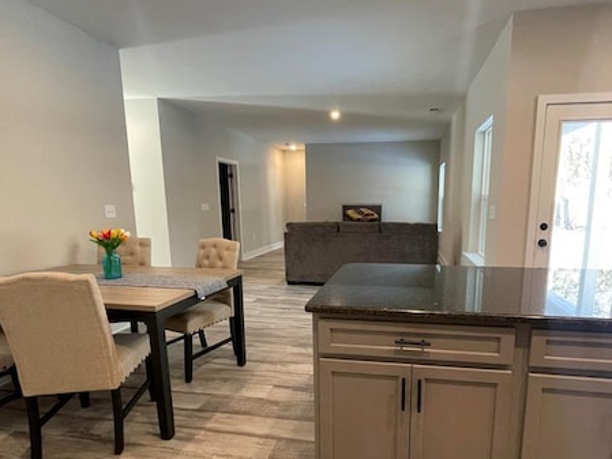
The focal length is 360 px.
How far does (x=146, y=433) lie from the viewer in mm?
2068

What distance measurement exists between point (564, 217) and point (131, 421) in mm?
3410

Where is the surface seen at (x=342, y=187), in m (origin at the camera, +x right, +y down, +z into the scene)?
(0.98, -1.00, 9.09)

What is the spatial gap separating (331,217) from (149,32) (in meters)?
6.30

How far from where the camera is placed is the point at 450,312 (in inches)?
48.0

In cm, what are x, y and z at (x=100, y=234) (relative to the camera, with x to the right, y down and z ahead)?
(-130, 6, 254)

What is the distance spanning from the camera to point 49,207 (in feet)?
10.3

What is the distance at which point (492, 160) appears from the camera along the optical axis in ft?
10.4

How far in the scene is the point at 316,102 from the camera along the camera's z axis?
5385 mm

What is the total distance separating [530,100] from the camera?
107 inches

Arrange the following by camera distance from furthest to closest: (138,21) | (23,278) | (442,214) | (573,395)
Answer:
1. (442,214)
2. (138,21)
3. (23,278)
4. (573,395)

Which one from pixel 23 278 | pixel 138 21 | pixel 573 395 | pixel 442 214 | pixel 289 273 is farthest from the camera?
pixel 442 214

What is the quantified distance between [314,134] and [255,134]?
4.09 feet

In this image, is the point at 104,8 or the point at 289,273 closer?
the point at 104,8

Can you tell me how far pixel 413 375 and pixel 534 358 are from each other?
0.43m

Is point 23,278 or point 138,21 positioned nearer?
point 23,278

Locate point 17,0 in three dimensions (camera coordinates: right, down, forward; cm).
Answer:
(-198, -157, 298)

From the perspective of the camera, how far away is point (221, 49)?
12.1 feet

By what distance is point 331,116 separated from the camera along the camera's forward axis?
6227mm

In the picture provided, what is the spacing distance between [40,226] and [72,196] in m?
0.40

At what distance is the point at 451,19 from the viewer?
9.38ft

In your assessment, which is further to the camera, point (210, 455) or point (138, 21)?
point (138, 21)

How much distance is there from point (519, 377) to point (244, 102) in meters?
5.09
